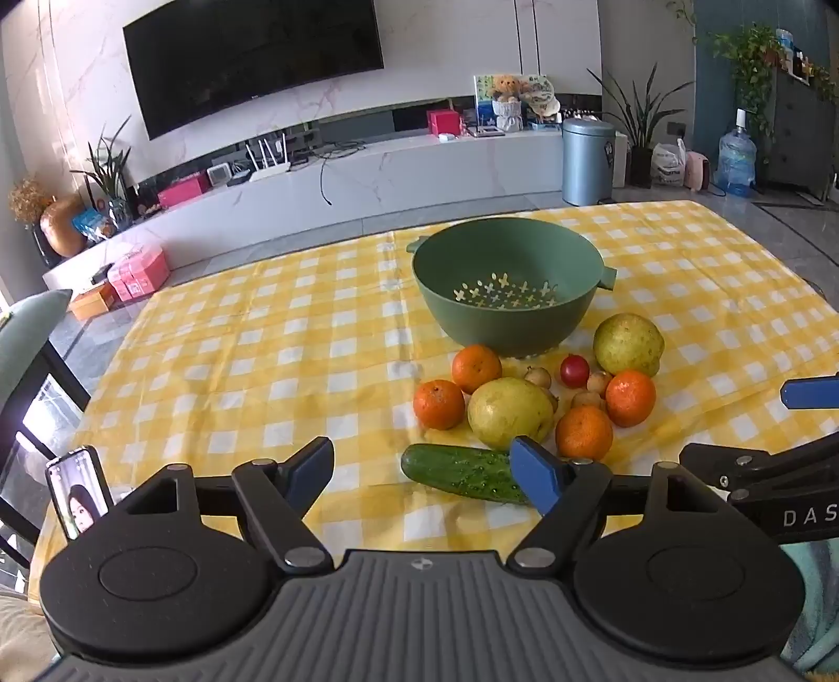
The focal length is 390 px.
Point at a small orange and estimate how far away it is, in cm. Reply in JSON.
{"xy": [630, 394], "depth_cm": 28.8}
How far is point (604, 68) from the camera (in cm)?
155.9
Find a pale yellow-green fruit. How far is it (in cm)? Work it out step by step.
Pixel: (508, 408)
Endpoints: (469, 423), (551, 402)
Span in the image = sqrt((551 - 469)^2 + (423 - 402)^2) = 85 px
True span: about 6.2 cm
Depth = focal length * true span / span in the image = 390 * 6.2 / 85 = 28.4 cm
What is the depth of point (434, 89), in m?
1.609
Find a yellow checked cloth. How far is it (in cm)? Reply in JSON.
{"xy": [246, 363], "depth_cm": 43.2}
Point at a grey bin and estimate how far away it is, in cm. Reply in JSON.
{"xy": [587, 140], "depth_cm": 140.5}
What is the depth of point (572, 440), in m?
0.273
